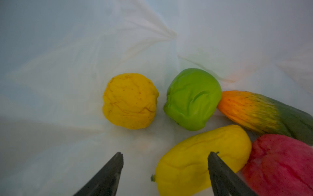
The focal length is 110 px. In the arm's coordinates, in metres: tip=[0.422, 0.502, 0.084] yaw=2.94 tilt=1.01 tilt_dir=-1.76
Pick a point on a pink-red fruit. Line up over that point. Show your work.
Pink-red fruit: pixel (279, 164)
Going straight down, the gripper lands at: (163, 159)
Gap right in the image ≈ 0.104 m
Gap up in the image ≈ -0.006 m
Image right, in the arm's axes = (cos(yaw), sin(yaw)) = (cos(2.94), sin(2.94)) = (-0.980, 0.200)
Image up, in the arm's axes = (-sin(yaw), cos(yaw)) = (-0.200, -0.980)
Move = gap right × image right + gap up × image up = 0.104 × (-0.980, 0.200) + (-0.006) × (-0.200, -0.980) = (-0.101, 0.027) m
Goal = tip + move = (0.422, 0.502) + (-0.101, 0.027) = (0.321, 0.529) m
Distance to move = √((-0.101)² + 0.027²) = 0.105 m
Lined up before the move (within 0.02 m)? 0.105 ≥ 0.02, so no
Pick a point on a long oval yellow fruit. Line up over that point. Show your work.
Long oval yellow fruit: pixel (191, 166)
Going straight down, the gripper lands at: (163, 159)
Gap right in the image ≈ 0.028 m
Gap up in the image ≈ -0.007 m
Image right, in the arm's axes = (cos(yaw), sin(yaw)) = (cos(2.94), sin(2.94)) = (-0.980, 0.200)
Image up, in the arm's axes = (-sin(yaw), cos(yaw)) = (-0.200, -0.980)
Move = gap right × image right + gap up × image up = 0.028 × (-0.980, 0.200) + (-0.007) × (-0.200, -0.980) = (-0.026, 0.012) m
Goal = tip + move = (0.422, 0.502) + (-0.026, 0.012) = (0.396, 0.514) m
Distance to move = √((-0.026)² + 0.012²) = 0.029 m
Lined up before the move (within 0.02 m)? 0.029 ≥ 0.02, so no
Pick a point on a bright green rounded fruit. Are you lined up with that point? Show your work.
Bright green rounded fruit: pixel (192, 99)
Going straight down, the gripper lands at: (163, 159)
Gap right in the image ≈ 0.032 m
Gap up in the image ≈ 0.053 m
Image right, in the arm's axes = (cos(yaw), sin(yaw)) = (cos(2.94), sin(2.94)) = (-0.980, 0.200)
Image up, in the arm's axes = (-sin(yaw), cos(yaw)) = (-0.200, -0.980)
Move = gap right × image right + gap up × image up = 0.032 × (-0.980, 0.200) + 0.053 × (-0.200, -0.980) = (-0.042, -0.046) m
Goal = tip + move = (0.422, 0.502) + (-0.042, -0.046) = (0.380, 0.456) m
Distance to move = √((-0.042)² + (-0.046)²) = 0.062 m
Lined up (within 0.02 m)? 0.062 ≥ 0.02, so no
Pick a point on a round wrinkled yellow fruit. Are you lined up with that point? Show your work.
Round wrinkled yellow fruit: pixel (130, 100)
Going straight down, the gripper lands at: (163, 159)
Gap right in the image ≈ -0.037 m
Gap up in the image ≈ 0.053 m
Image right, in the arm's axes = (cos(yaw), sin(yaw)) = (cos(2.94), sin(2.94)) = (-0.980, 0.200)
Image up, in the arm's axes = (-sin(yaw), cos(yaw)) = (-0.200, -0.980)
Move = gap right × image right + gap up × image up = -0.037 × (-0.980, 0.200) + 0.053 × (-0.200, -0.980) = (0.026, -0.059) m
Goal = tip + move = (0.422, 0.502) + (0.026, -0.059) = (0.448, 0.443) m
Distance to move = √(0.026² + (-0.059)²) = 0.064 m
Lined up (within 0.02 m)? 0.064 ≥ 0.02, so no
